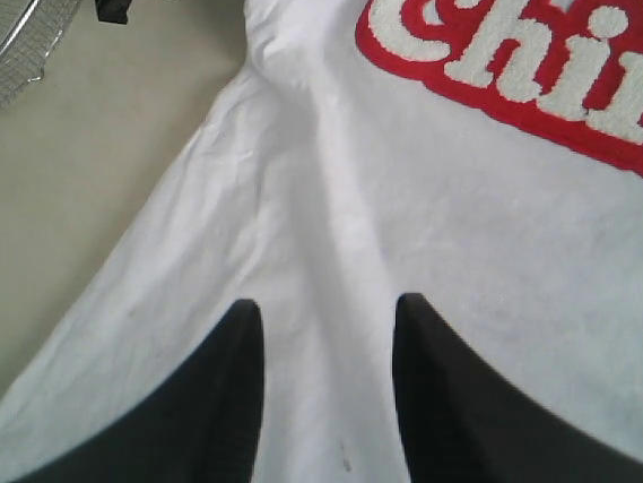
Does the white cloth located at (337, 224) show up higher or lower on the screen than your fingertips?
higher
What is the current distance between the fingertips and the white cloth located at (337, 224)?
18.3 centimetres
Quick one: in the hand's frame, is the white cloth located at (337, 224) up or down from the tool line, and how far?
down 5.2 centimetres
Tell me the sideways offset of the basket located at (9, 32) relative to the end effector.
left 22.7 centimetres
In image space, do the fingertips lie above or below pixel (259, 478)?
above
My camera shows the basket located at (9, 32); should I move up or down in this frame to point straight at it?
up
